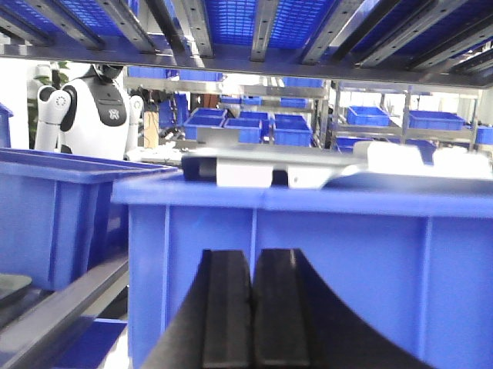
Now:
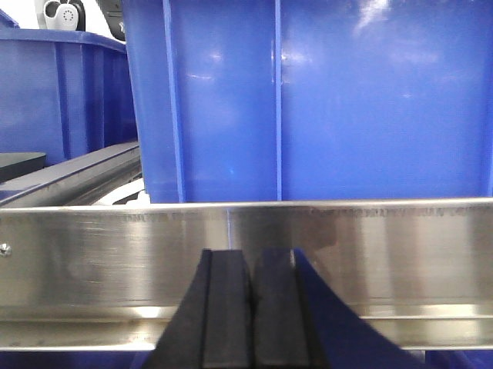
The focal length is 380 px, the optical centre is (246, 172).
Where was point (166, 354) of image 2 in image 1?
on the gripper
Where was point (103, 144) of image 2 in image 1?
[86, 267]
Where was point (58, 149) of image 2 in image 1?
[42, 272]
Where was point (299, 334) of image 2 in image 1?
on the gripper
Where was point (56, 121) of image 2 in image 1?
[45, 249]
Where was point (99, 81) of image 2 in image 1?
[91, 209]
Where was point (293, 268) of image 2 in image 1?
on the gripper
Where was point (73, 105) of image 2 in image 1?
[63, 233]
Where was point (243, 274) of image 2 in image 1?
on the gripper
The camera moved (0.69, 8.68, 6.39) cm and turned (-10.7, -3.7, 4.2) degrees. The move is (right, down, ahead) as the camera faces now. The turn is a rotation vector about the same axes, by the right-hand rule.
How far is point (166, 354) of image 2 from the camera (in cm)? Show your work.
In image 1: it moves with the camera, so can't triangulate
Depth by eye ≈ 7.0 cm
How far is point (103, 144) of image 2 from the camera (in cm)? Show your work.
In image 1: (86, 267)
Lens distortion: small
With the camera's turn undone = (86, 267) rotated by (10.7, 3.7, -4.2) degrees = (123, 203)
Disparity in y = 203 − 144 = 59 px
Pixels from centre = 203 − 172 = 31 px
Depth = (focal length × move down − pixels from centre × move ahead) / disparity = (380 × 8.68 − 31 × 6.39) / 59 = (3298.4 − 198.09) / 59 = 3100.31 / 59 = 52.5 cm
